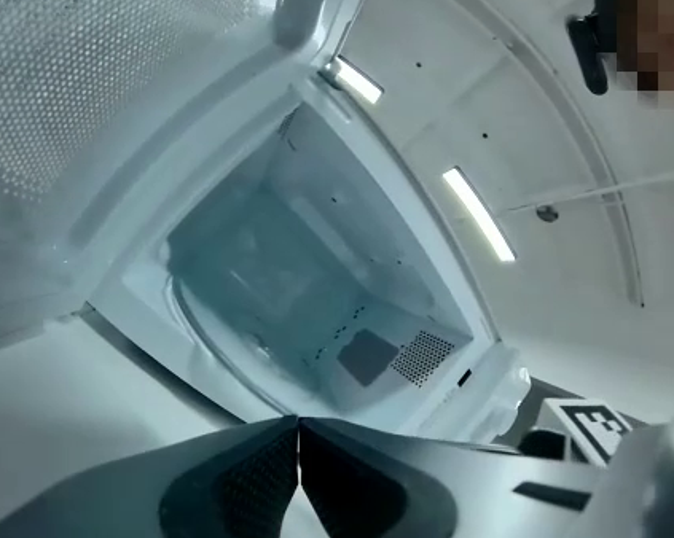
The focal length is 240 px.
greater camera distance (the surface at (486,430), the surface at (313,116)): surface at (486,430)
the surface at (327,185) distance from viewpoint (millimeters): 270
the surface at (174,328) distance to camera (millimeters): 133
